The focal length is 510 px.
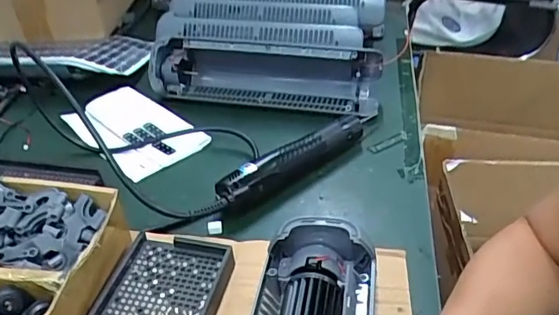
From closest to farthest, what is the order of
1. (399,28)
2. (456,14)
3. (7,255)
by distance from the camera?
(7,255), (399,28), (456,14)

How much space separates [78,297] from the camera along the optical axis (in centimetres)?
39.0

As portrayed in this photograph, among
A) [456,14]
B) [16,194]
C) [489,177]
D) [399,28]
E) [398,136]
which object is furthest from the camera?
[456,14]

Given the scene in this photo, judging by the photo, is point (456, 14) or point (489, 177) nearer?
point (489, 177)

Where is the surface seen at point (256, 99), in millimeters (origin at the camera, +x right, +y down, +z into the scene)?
(-32, -81, 723)

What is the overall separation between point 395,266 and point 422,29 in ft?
4.443

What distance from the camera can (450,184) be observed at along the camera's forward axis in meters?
0.902

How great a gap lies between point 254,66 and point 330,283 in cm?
43.0

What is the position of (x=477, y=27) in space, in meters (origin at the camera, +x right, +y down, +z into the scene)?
(0.652, -0.428, 1.688)

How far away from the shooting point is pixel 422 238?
0.490 metres

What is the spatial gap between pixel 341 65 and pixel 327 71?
2.1 centimetres

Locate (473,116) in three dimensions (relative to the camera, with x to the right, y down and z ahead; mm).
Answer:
(537, -114, 1419)

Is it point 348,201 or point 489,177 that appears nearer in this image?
point 348,201

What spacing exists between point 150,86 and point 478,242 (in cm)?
66.9

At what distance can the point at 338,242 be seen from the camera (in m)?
0.410

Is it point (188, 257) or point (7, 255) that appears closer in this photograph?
point (7, 255)

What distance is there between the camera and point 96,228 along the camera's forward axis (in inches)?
16.59

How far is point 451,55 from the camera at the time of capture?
145.2 centimetres

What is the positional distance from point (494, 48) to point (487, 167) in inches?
31.87

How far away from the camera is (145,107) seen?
693 mm

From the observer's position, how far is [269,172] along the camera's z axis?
536 millimetres

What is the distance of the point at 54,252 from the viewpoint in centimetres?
39.8

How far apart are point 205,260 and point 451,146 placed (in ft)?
2.422
